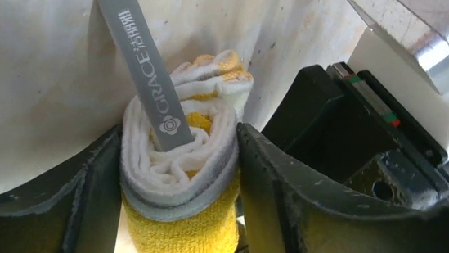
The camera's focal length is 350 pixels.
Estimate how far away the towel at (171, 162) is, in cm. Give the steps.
Real size ≈ 4.1 cm
Endpoints: (121, 158), (237, 169)
Apparent size = sqrt((237 - 121)^2 + (169 - 158)^2) = 117 px
Depth = focal length * real size / apparent size = 350 * 4.1 / 117 = 12.3 cm
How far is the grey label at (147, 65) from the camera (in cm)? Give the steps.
Real size ≈ 1.2 cm
Endpoints: (130, 73), (162, 59)
Apparent size = sqrt((162 - 130)^2 + (73 - 59)^2) = 35 px
Depth = focal length * real size / apparent size = 350 * 1.2 / 35 = 12.0 cm
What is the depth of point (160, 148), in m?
0.127
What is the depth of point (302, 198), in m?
0.073
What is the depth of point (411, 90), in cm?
14.1
